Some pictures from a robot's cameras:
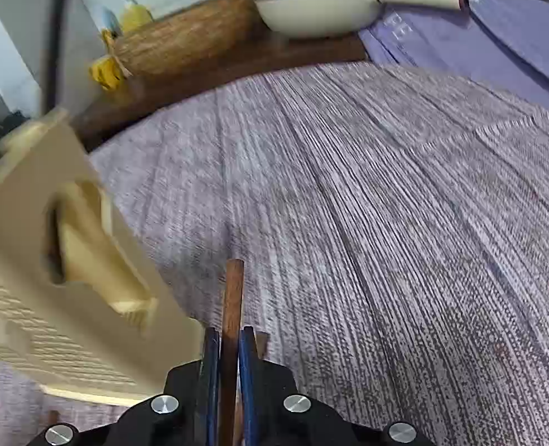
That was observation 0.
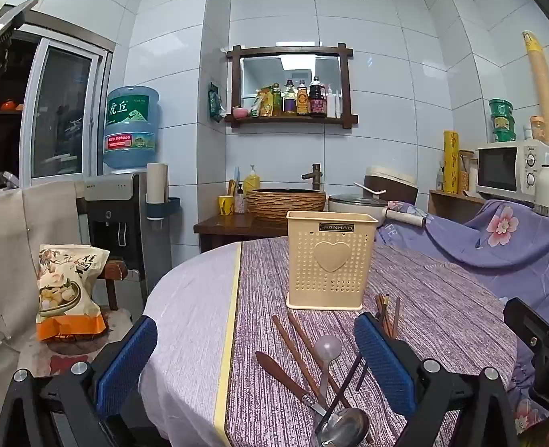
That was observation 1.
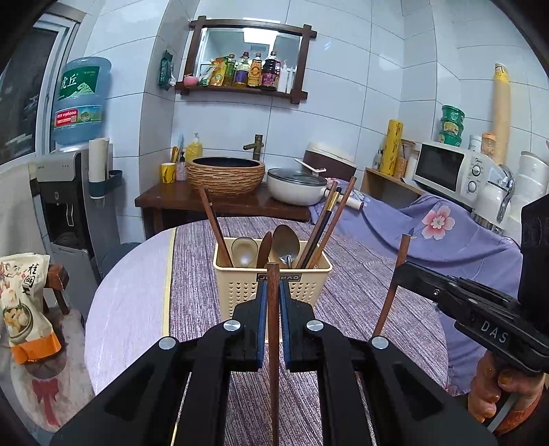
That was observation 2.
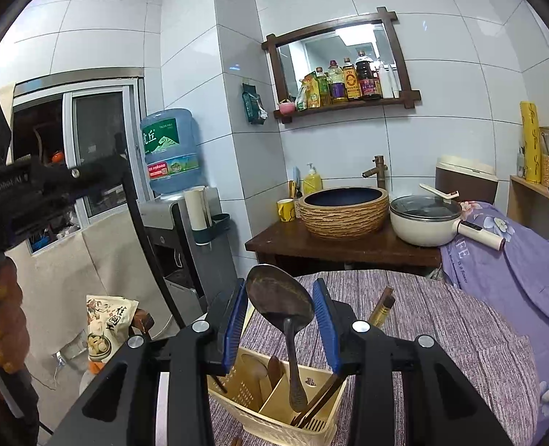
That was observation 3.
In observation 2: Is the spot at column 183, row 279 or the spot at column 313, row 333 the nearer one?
spot at column 313, row 333
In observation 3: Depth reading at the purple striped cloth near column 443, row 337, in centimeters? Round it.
30
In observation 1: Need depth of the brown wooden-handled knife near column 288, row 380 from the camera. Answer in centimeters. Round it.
23
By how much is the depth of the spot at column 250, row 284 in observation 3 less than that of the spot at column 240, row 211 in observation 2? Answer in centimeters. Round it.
74
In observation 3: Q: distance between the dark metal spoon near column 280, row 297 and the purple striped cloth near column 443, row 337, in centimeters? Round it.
42
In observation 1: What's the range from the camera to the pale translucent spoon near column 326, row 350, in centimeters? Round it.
28
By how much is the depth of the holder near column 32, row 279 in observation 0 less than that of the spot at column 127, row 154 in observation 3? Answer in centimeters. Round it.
88
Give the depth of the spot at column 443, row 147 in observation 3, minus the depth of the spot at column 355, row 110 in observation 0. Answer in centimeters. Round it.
43
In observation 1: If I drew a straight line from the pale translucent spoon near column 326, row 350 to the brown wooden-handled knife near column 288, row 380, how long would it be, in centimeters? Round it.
7
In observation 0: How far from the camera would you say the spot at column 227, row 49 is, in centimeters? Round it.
71
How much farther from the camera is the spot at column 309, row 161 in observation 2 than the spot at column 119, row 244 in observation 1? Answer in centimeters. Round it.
15
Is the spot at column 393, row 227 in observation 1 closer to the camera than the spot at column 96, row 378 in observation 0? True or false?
False
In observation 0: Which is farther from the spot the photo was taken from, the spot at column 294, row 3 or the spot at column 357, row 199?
spot at column 294, row 3
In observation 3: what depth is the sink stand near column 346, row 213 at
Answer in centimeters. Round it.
75
